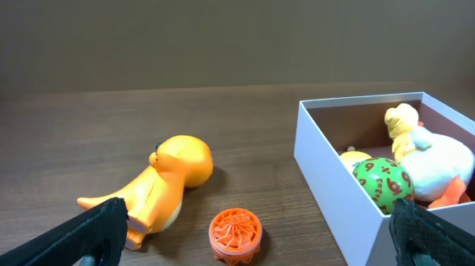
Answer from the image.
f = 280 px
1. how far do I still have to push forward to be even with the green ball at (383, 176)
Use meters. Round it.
0.15 m
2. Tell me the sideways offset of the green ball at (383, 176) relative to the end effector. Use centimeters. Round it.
13 cm to the right
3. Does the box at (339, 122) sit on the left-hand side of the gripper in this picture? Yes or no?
No
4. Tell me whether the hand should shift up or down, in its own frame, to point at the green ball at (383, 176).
Down
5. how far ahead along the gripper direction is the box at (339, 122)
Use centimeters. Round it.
27 cm
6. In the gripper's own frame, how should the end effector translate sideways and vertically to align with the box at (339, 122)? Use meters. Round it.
0.11 m to the right / 0.11 m down
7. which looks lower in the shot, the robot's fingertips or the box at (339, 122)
The robot's fingertips
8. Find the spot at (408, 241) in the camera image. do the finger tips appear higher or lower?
Higher
